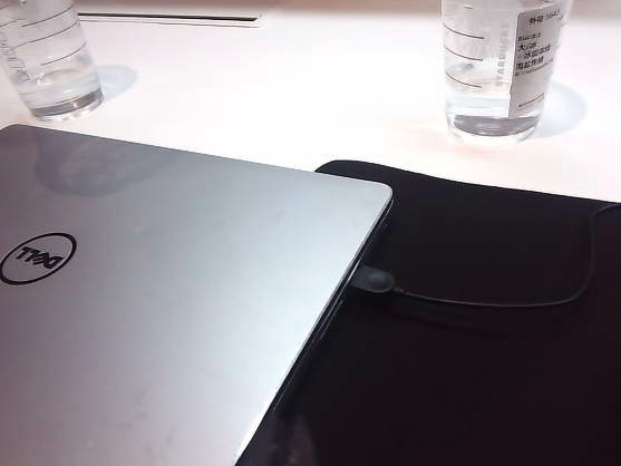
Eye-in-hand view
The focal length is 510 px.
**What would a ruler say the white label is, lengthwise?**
7.1cm

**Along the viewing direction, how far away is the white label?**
30.9cm

